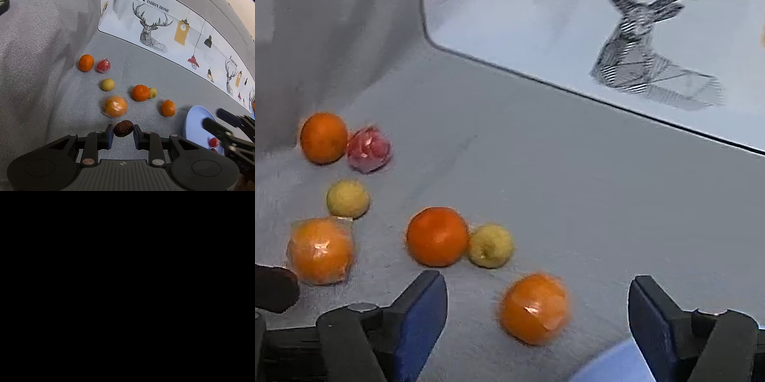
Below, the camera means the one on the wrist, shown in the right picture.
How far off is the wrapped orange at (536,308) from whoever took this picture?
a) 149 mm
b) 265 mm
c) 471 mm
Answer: b
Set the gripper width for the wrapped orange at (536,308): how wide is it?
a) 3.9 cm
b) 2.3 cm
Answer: a
